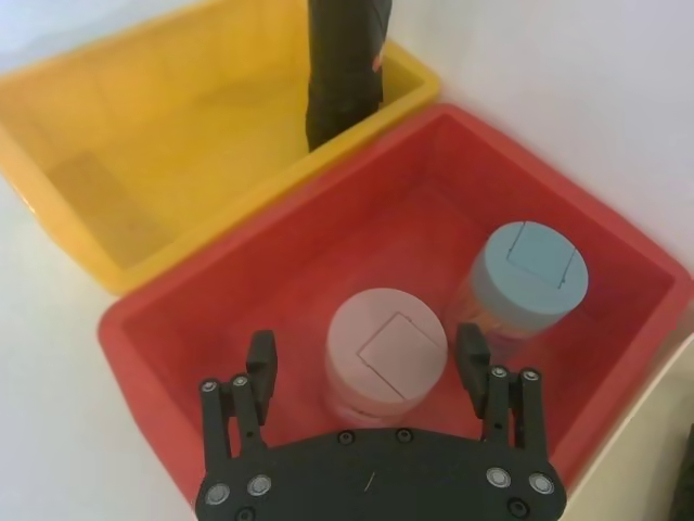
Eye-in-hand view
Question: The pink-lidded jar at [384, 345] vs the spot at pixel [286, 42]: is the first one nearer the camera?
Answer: yes

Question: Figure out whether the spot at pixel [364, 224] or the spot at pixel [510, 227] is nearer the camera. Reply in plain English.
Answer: Pretty sure it's the spot at pixel [510, 227].

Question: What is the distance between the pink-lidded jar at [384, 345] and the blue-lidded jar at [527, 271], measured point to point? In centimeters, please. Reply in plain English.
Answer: Looks like 8 cm.

